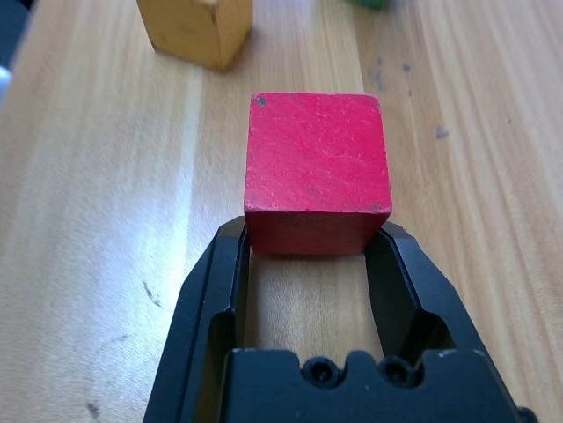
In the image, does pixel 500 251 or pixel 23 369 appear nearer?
pixel 23 369

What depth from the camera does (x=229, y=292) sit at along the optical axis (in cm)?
8.6

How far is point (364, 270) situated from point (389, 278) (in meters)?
0.037

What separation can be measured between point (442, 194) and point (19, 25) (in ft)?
0.775

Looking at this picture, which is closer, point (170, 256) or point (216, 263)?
point (216, 263)

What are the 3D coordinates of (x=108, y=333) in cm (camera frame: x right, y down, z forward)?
(-6.1, 4.4, 12.5)

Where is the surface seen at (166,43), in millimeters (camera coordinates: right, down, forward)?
(-54, -83, 171)

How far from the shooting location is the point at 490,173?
0.162 meters

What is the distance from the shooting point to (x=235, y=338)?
86mm

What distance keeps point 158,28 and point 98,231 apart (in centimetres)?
10.0

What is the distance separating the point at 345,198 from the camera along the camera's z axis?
9.6 cm

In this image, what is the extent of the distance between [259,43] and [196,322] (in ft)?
0.523

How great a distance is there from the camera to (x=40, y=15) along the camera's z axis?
0.609ft

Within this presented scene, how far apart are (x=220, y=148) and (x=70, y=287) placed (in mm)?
83

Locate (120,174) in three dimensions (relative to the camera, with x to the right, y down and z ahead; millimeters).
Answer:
(-68, -16, 151)

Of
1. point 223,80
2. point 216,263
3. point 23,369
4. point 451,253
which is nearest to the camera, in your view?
point 216,263

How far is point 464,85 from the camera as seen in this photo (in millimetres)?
184

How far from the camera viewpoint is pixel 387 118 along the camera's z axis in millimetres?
172

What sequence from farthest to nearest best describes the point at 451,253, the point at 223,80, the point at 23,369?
the point at 223,80 > the point at 451,253 > the point at 23,369

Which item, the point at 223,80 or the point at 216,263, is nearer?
the point at 216,263

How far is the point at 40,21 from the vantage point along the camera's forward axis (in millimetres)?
184

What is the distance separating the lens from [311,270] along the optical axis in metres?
0.139

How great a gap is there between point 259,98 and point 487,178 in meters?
0.117
